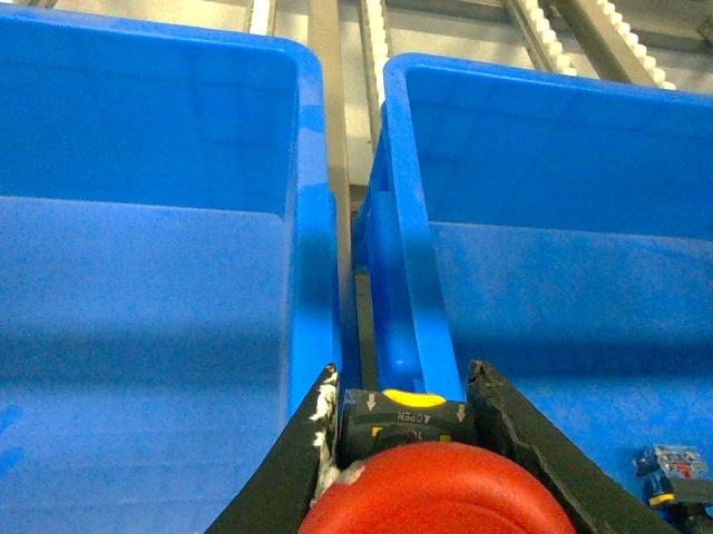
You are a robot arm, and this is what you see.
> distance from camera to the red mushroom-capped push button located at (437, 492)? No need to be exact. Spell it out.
Six centimetres
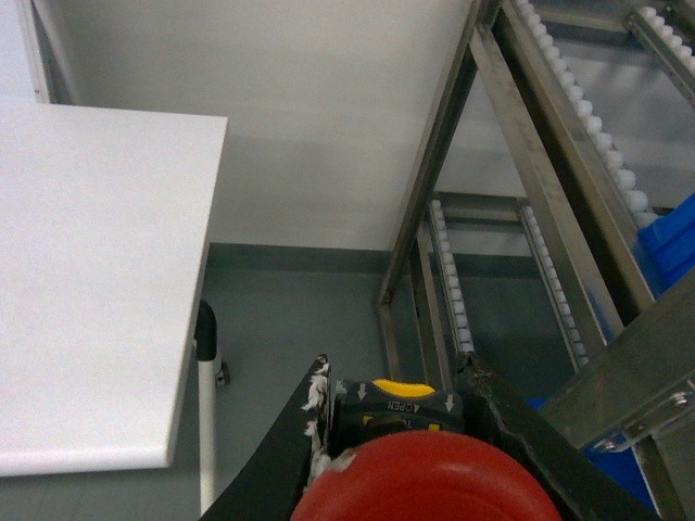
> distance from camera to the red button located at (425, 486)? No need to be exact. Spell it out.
Six centimetres
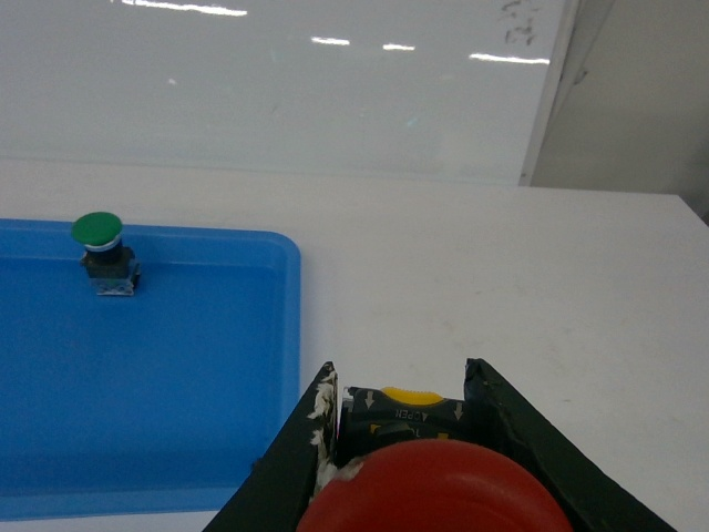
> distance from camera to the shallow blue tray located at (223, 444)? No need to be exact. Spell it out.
Thirty-four centimetres
